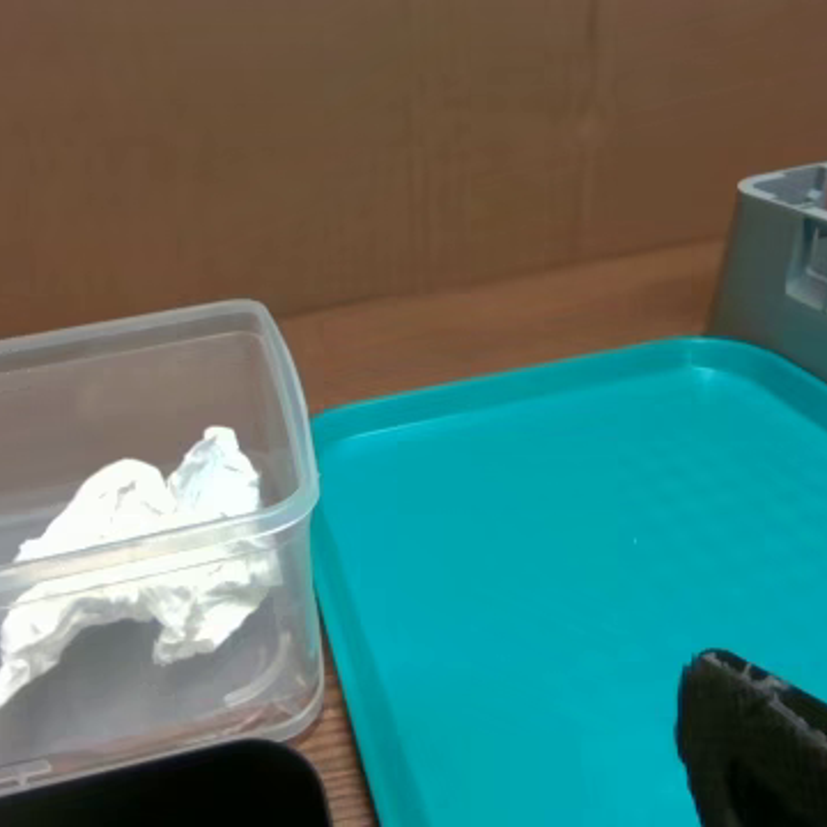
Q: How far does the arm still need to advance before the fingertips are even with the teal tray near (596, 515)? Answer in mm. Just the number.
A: 237
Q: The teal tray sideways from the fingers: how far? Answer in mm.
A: 133 right
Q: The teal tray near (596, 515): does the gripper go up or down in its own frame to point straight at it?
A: down
